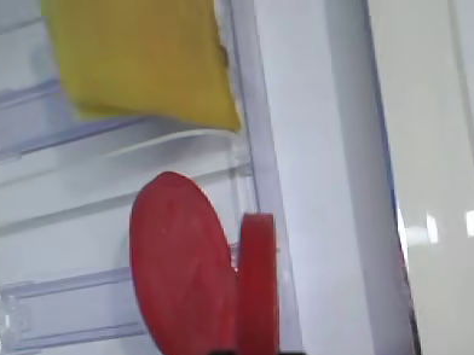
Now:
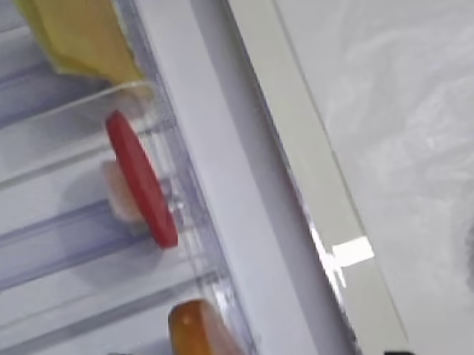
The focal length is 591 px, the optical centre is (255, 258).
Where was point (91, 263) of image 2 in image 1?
[142, 339]
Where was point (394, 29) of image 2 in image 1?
out of view
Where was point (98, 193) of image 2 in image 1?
hidden
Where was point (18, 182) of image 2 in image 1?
[76, 216]
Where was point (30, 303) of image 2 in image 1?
out of view
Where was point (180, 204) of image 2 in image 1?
hidden
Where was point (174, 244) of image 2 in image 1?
out of view
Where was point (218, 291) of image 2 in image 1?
out of view
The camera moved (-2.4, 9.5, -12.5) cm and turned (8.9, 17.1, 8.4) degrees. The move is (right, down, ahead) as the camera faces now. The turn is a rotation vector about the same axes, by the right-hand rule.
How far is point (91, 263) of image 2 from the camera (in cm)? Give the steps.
Match in image 1: (142, 339)
Lens distortion: small
Corrected for the turn = (142, 339) rotated by (-8.9, -17.1, -8.4) degrees = (-43, 483)
Shift in y = 483 - 263 = 220 px
Pixels from centre = 483 - 258 = 225 px
Depth = (focal length × move down - pixels from centre × move ahead) / shift = (591 × 9.5 - 225 × (-12.5)) / 220 = (5614.5 - (-2812.5)) / 220 = 8427 / 220 = 38.3 cm
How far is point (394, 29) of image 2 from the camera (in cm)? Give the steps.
Match in image 1: out of view, so can't triangulate
Estimated depth ≈ 39.0 cm
